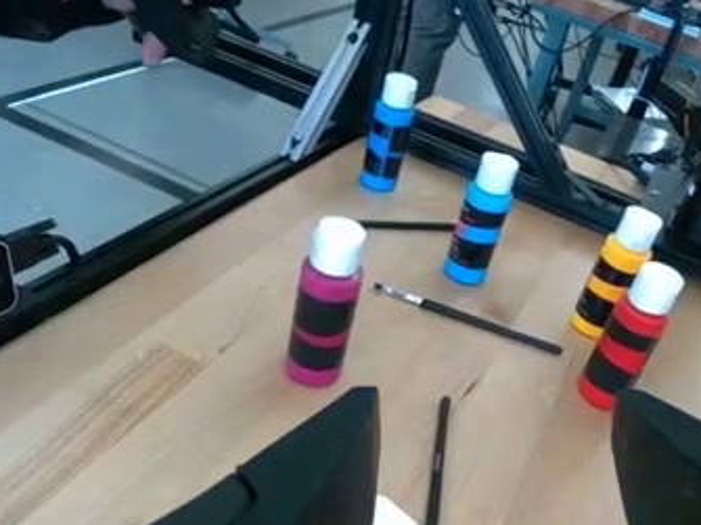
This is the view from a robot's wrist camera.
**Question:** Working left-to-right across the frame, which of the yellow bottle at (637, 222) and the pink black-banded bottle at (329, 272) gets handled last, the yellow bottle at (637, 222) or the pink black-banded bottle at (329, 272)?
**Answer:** The yellow bottle

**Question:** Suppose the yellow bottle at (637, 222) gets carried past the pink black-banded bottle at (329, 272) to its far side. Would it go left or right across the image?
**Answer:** Left

